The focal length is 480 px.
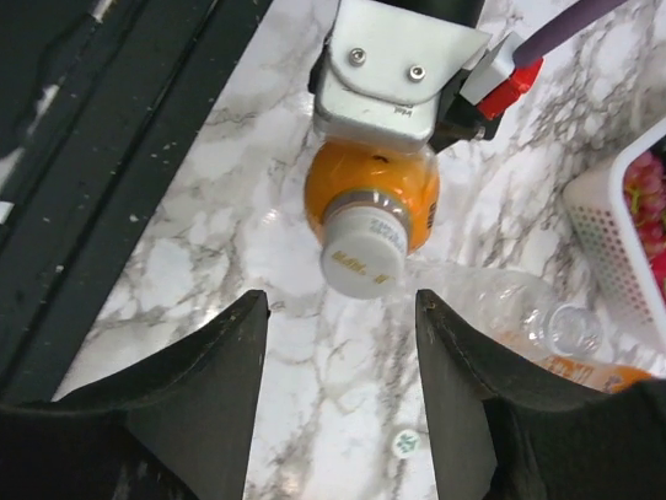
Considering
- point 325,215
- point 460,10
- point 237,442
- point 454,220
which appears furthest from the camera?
point 454,220

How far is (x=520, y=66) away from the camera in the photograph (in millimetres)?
136

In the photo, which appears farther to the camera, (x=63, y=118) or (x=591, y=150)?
(x=591, y=150)

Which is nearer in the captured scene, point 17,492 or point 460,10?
point 17,492

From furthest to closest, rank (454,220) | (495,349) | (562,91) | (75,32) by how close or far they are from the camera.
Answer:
(562,91)
(454,220)
(75,32)
(495,349)

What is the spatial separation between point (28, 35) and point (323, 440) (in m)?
0.398

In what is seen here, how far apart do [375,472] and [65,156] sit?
38.3cm

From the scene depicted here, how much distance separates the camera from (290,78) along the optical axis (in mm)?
413

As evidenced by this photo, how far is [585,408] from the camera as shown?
0.040m

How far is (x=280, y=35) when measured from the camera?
1.339ft

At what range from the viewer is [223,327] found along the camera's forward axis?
11.3cm

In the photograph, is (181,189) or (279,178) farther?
(279,178)

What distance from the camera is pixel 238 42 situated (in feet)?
1.314

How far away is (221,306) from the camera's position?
40.7 cm

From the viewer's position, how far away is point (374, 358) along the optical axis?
0.456m

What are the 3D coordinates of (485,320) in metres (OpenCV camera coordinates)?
(0.103, 0.047, 0.321)

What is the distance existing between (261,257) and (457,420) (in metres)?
0.341

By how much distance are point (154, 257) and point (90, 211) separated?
57mm

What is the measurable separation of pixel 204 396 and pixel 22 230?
336mm

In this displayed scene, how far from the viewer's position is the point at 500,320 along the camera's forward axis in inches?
11.84

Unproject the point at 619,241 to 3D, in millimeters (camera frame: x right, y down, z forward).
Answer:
(276, -8, 447)

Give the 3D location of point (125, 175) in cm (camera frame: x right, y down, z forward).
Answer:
(-16.0, -5.8, 38.0)

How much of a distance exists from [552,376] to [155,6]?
0.403 metres
